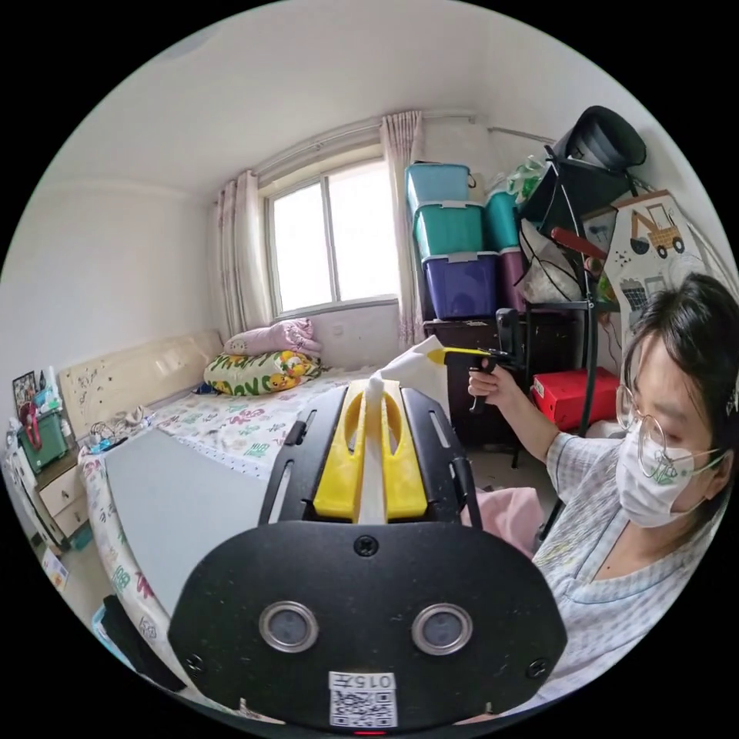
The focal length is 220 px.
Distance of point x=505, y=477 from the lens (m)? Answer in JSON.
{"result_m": 1.27}

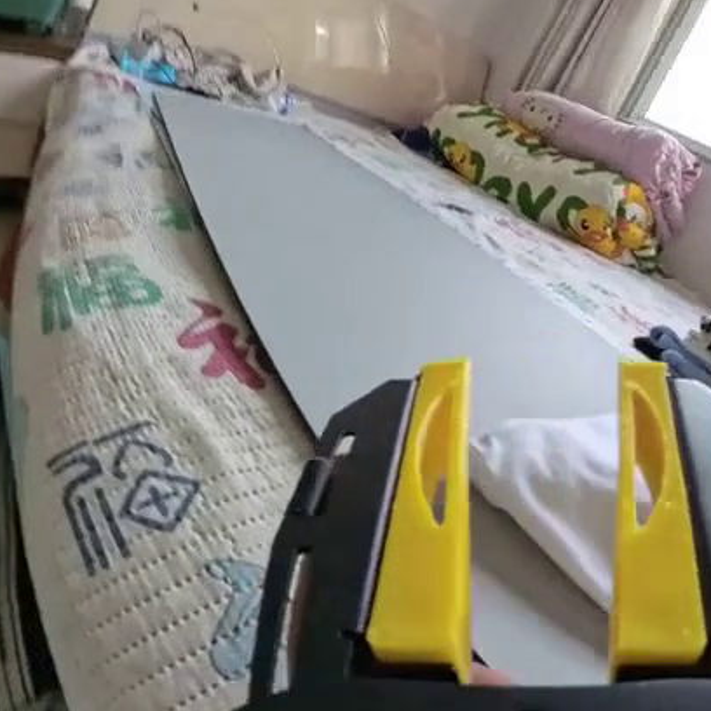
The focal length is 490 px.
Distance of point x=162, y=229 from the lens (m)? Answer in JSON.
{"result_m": 0.61}

